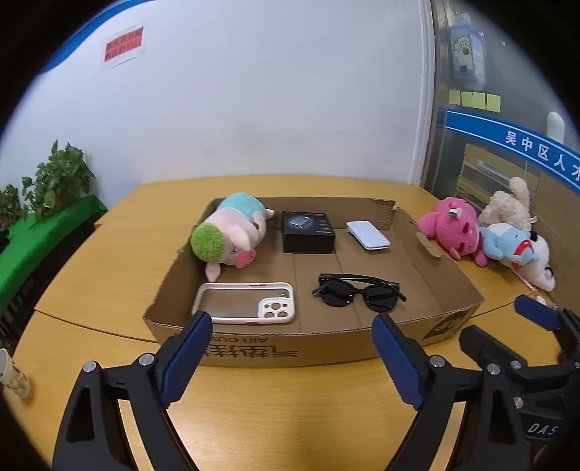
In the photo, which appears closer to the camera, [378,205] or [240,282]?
[240,282]

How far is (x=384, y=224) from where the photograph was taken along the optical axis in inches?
20.98

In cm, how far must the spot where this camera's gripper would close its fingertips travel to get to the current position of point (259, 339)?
9.0

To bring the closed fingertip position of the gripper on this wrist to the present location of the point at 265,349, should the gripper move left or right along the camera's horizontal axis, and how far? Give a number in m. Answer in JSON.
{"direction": "left", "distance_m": 0.026}

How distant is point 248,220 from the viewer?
378 mm

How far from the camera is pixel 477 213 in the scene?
0.677 m

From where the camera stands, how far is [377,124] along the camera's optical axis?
81.0cm

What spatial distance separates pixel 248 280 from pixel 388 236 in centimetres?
35.2

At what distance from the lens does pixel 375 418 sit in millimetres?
191

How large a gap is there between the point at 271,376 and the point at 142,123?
3.449ft

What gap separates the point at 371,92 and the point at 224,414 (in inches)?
42.83

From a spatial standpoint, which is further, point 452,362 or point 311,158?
point 311,158

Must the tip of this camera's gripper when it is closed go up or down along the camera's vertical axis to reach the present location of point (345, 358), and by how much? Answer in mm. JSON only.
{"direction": "down", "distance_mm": 97}

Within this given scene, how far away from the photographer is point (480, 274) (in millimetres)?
410

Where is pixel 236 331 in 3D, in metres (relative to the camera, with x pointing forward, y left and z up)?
(0.286, 0.075, -0.111)

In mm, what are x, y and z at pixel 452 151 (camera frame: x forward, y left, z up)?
(761, -752, 462)

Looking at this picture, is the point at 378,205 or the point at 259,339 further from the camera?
the point at 378,205

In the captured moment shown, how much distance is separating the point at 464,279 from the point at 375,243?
20.2cm

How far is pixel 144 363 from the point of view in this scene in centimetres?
6.6

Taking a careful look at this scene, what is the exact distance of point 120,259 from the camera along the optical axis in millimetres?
404

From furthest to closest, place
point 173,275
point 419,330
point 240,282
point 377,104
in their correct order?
point 377,104 → point 240,282 → point 173,275 → point 419,330

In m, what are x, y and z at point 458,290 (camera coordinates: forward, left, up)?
(0.290, -0.278, -0.066)

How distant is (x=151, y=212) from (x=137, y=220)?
0.185ft

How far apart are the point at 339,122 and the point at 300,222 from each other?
2.025 feet

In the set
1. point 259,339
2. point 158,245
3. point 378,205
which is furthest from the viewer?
point 378,205

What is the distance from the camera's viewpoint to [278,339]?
0.661ft

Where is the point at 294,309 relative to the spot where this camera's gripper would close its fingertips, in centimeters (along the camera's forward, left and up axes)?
(18.3, -0.6, -5.0)
